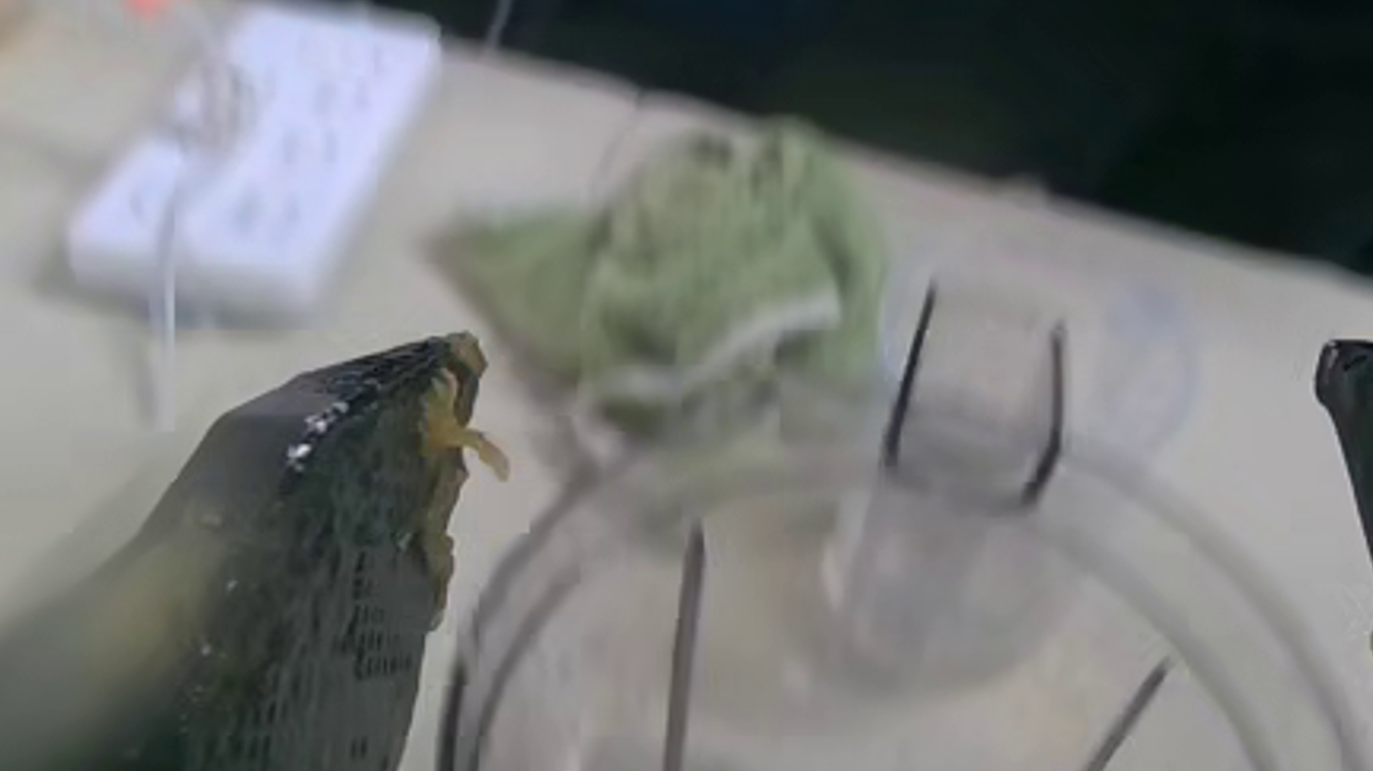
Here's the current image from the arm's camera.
Question: Placing a thin print of this photo face up on a lightbox and looking down, which side would the white power strip appear on: left or right?
a: left
b: right
Answer: a

Question: To get the white power strip more centred, should the arm rotate the camera a bit right?
a: yes
b: no
Answer: b

